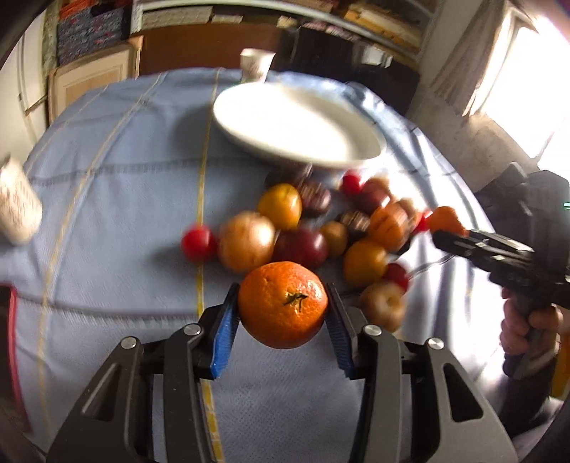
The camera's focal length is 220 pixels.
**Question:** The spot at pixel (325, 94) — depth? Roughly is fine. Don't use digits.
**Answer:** forty-eight centimetres

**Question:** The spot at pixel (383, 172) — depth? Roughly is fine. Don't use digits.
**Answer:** thirty centimetres

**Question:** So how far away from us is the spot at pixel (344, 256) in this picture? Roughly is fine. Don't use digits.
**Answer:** eighteen centimetres

